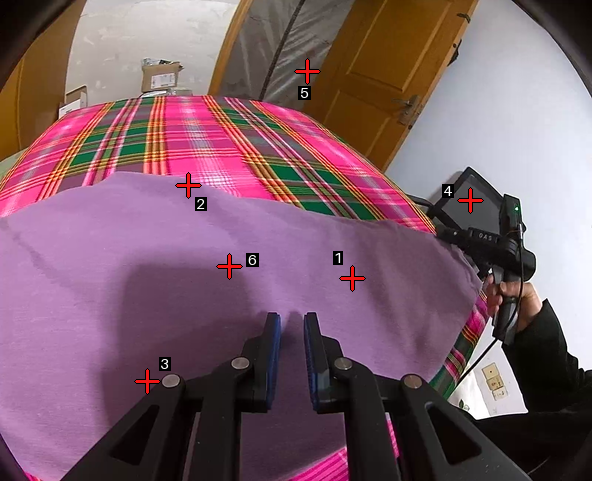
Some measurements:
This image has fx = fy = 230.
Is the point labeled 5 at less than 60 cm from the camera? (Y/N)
N.

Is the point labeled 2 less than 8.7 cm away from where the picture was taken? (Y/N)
N.

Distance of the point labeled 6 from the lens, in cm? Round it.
Maybe 15 cm.

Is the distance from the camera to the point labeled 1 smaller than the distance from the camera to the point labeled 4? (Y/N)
Y.

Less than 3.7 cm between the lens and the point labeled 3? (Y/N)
N.

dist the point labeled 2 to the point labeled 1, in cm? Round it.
I'd say 16 cm.

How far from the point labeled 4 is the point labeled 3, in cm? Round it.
Straight line: 123 cm.

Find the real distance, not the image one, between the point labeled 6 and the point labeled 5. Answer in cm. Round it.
About 190 cm, straight-line.

